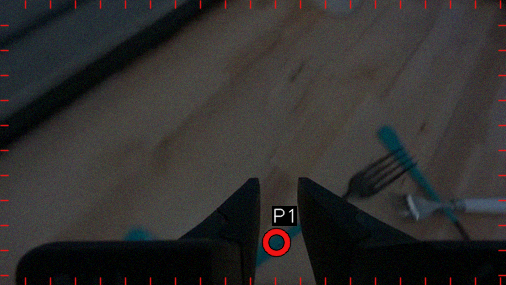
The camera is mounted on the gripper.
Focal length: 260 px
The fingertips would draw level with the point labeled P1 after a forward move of 83 millimeters.
